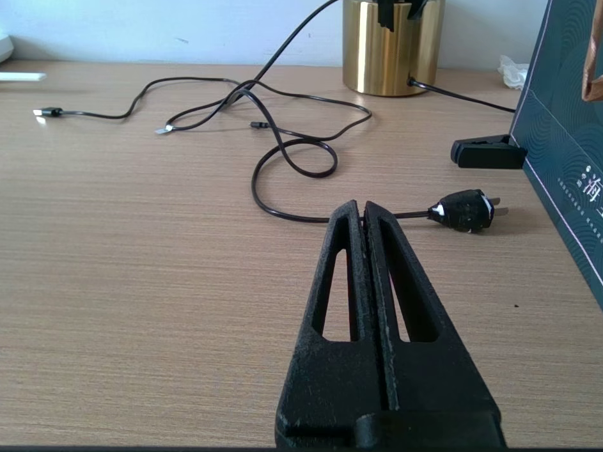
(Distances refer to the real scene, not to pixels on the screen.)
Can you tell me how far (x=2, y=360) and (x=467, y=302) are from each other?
26.5cm

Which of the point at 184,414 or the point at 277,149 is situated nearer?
the point at 184,414

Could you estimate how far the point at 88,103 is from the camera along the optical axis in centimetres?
49.9

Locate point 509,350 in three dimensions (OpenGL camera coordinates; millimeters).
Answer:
(115, -69, -219)

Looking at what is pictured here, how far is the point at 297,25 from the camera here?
55.9cm

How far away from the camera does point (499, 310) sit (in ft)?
0.79

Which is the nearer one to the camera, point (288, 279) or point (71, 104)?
point (288, 279)

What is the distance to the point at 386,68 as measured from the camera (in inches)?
18.41

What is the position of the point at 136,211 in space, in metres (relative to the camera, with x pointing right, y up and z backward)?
(-0.128, 0.011, -0.328)

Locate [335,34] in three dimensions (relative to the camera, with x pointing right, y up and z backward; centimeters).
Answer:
(4.7, 26.3, -55.9)

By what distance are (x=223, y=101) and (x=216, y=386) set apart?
1.115 ft

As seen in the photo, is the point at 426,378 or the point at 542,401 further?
the point at 542,401

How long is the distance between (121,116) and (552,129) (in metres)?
0.42

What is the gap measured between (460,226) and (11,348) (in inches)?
11.36

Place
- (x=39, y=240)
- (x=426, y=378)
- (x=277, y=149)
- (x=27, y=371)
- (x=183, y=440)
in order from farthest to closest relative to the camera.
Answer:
(x=277, y=149) > (x=39, y=240) > (x=27, y=371) > (x=183, y=440) > (x=426, y=378)

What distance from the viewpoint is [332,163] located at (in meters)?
0.38

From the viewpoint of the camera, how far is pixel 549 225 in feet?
0.99

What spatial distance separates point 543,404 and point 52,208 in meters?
0.36

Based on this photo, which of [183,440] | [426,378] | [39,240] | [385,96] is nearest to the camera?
[426,378]

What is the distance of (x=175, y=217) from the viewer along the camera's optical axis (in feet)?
1.05

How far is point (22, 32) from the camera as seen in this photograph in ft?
2.03

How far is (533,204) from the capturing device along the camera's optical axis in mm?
322

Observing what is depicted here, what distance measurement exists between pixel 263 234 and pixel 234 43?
1.282 ft
